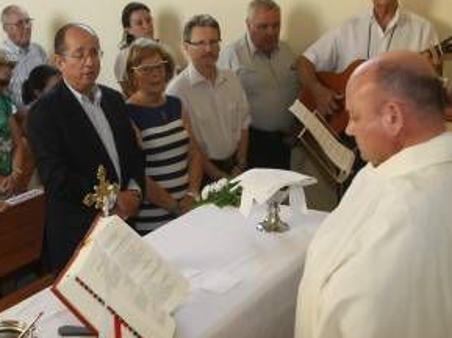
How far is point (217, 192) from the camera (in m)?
3.369
